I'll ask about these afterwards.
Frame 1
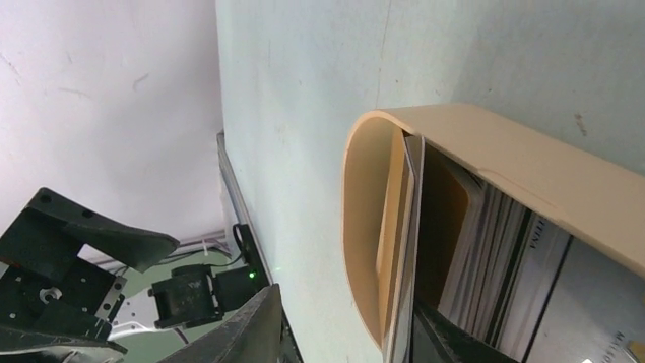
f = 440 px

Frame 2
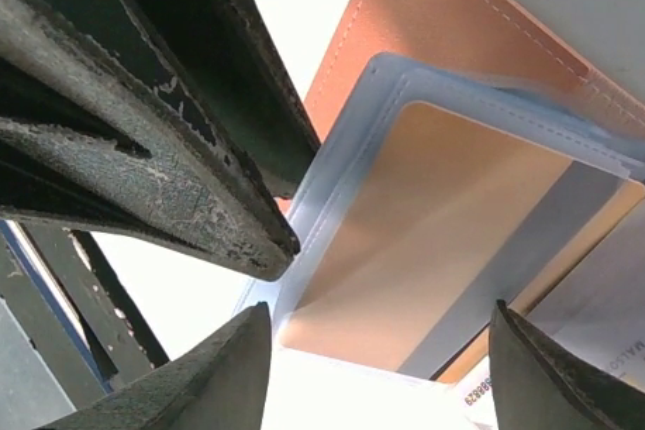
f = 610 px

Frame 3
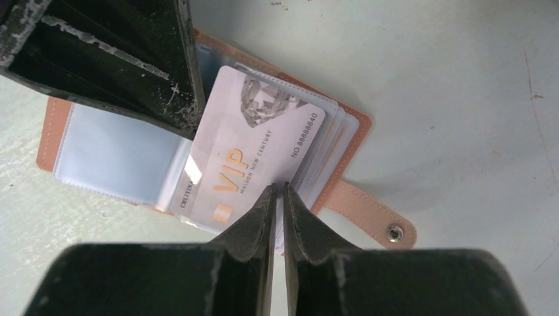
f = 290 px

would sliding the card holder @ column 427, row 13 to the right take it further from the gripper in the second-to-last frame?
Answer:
yes
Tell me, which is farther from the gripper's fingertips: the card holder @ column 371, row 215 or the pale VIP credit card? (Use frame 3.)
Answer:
card holder
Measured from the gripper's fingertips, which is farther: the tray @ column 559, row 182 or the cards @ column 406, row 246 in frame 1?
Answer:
tray
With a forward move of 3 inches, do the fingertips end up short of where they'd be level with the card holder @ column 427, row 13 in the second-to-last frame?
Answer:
no
